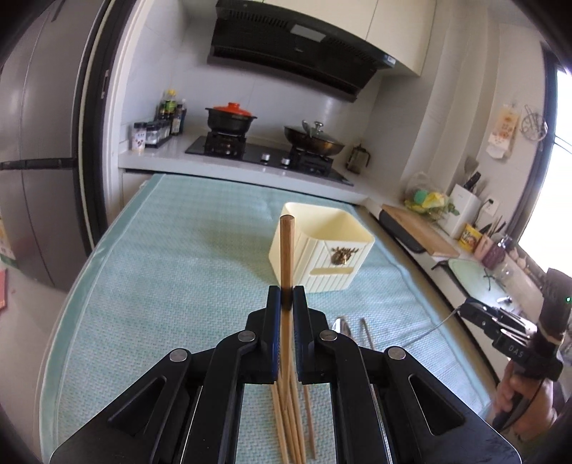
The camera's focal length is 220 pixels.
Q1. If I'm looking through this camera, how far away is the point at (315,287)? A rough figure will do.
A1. Approx. 0.40 m.

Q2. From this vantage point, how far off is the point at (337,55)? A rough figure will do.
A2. Approx. 0.83 m.

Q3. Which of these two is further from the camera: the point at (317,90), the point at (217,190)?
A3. The point at (317,90).

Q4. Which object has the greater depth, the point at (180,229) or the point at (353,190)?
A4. The point at (353,190).

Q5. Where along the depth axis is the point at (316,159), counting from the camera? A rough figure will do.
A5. Approx. 1.01 m.

